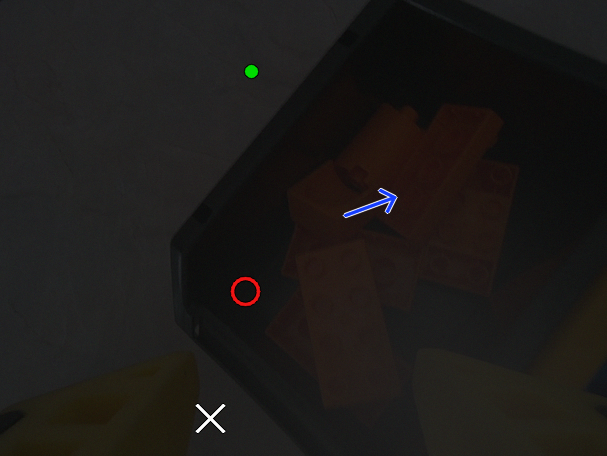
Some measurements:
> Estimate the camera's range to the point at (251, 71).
The depth is 9.9 in.
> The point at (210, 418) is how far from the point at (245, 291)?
Straight line: 2.8 in.
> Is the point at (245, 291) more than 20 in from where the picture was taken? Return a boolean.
false
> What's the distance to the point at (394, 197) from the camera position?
Depth: 6.8 in.
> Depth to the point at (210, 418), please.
Around 8.0 in.
